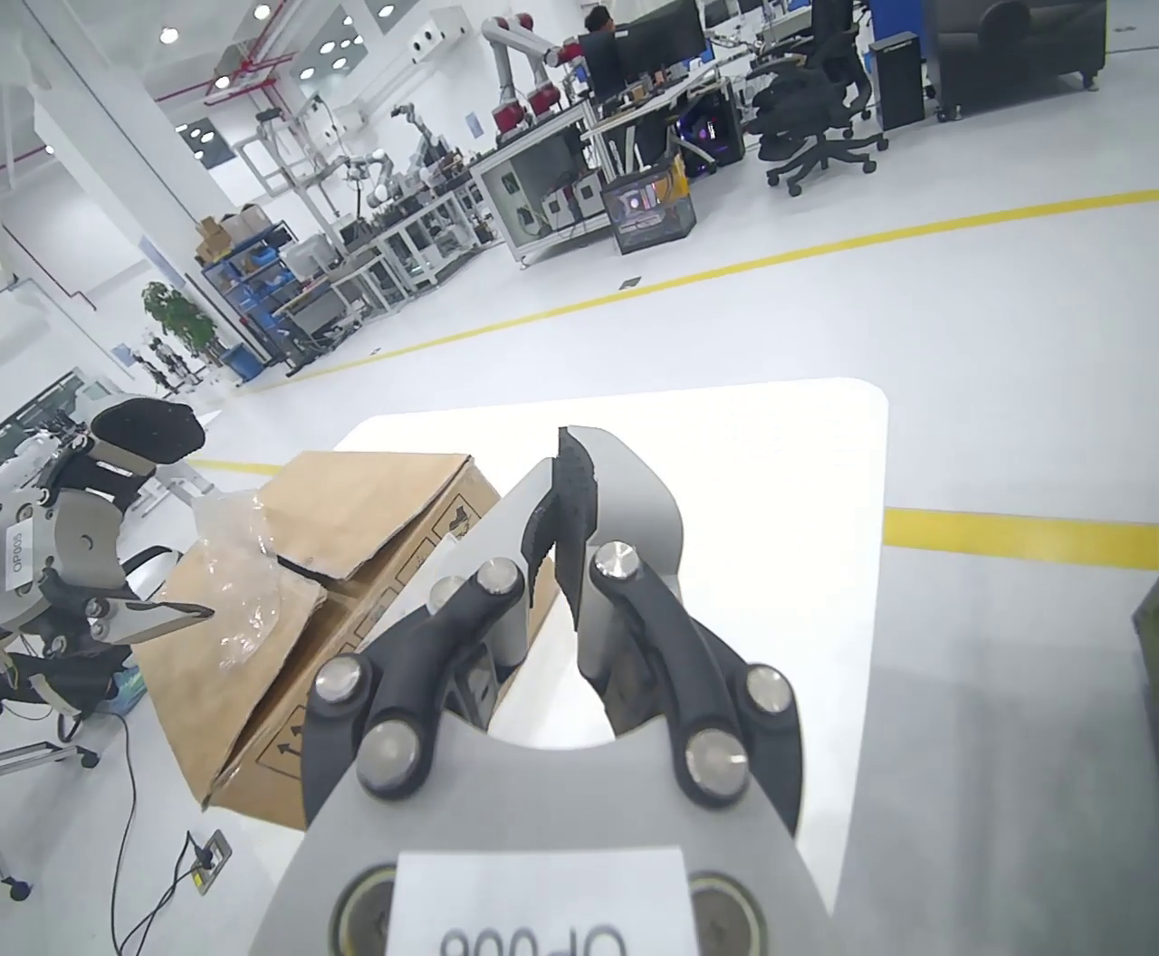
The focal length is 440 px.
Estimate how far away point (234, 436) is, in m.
4.121
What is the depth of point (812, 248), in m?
1.918
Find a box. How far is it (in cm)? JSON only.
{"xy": [356, 522], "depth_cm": 32.3}
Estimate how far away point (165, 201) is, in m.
4.877
